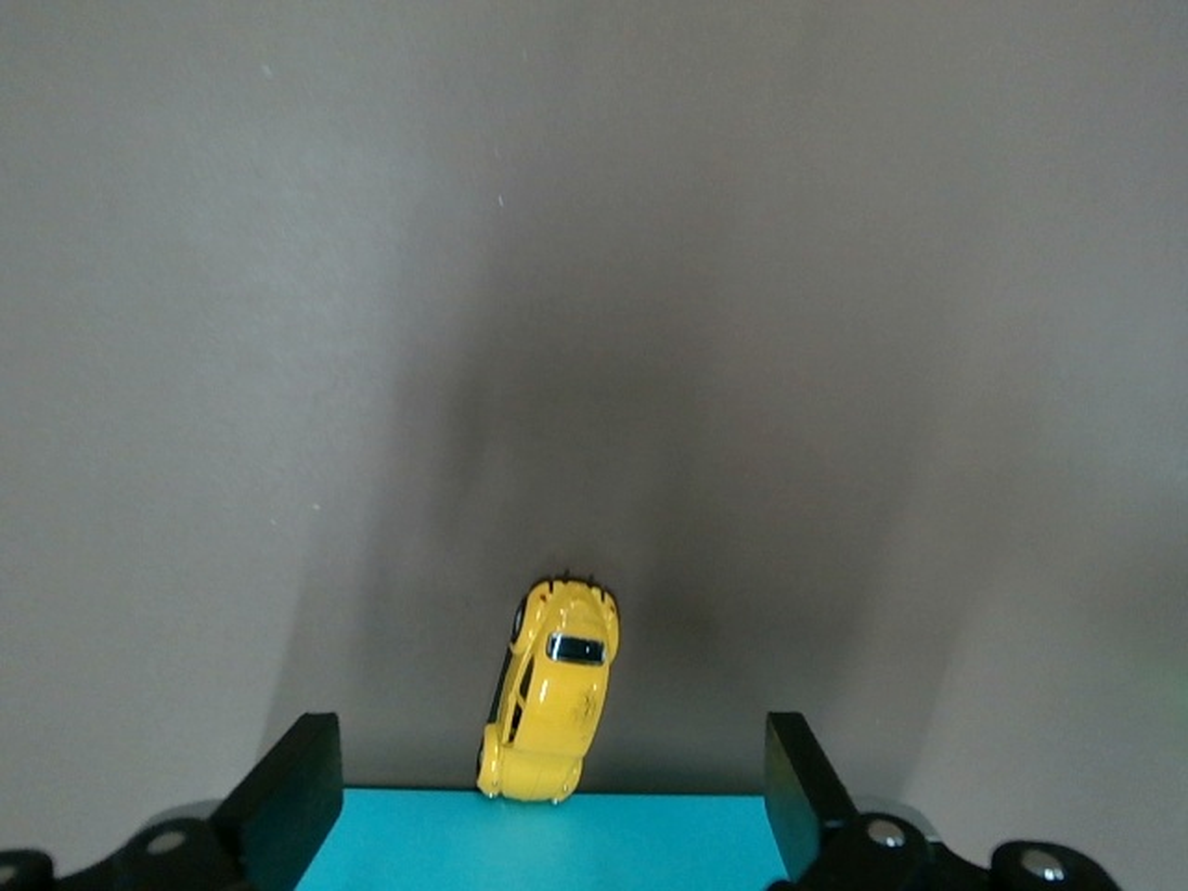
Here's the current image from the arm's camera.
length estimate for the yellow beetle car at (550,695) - 0.10 meters.
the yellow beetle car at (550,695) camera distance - 0.30 meters.
